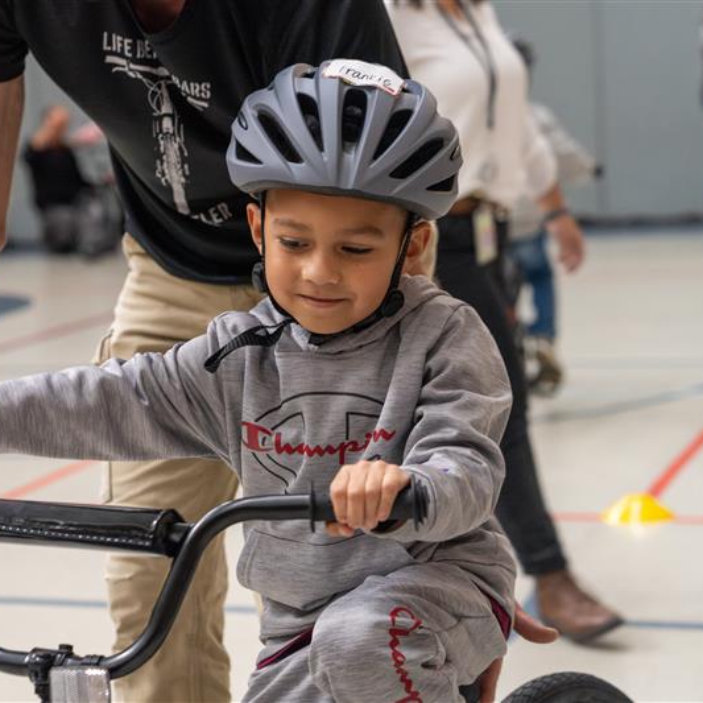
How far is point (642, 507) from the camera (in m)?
4.875
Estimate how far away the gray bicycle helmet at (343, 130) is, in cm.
200.2
